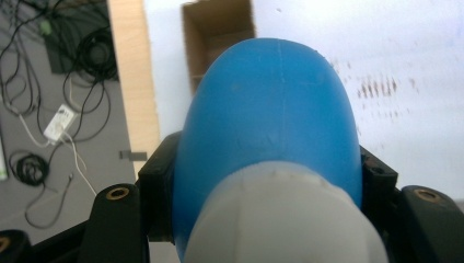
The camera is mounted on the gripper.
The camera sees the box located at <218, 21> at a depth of 410 mm.
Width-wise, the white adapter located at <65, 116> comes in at 105 mm.
